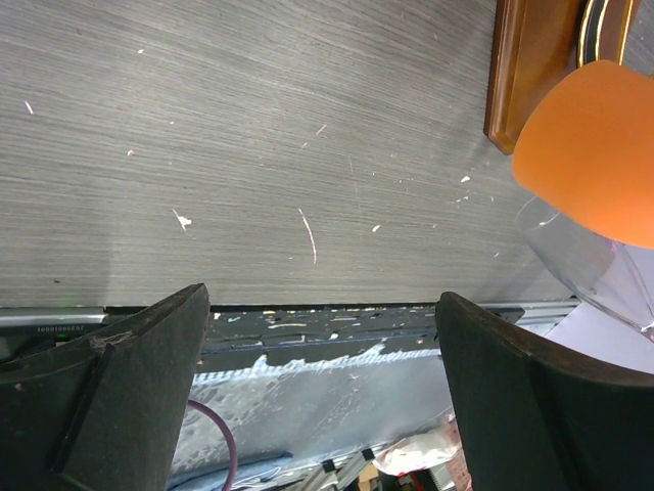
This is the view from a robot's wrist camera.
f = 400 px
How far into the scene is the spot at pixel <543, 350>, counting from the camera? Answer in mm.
Close to 88 mm.
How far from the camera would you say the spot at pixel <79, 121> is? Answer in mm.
Maybe 236 mm.
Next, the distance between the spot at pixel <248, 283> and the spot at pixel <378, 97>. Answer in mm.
About 209 mm, straight-line.
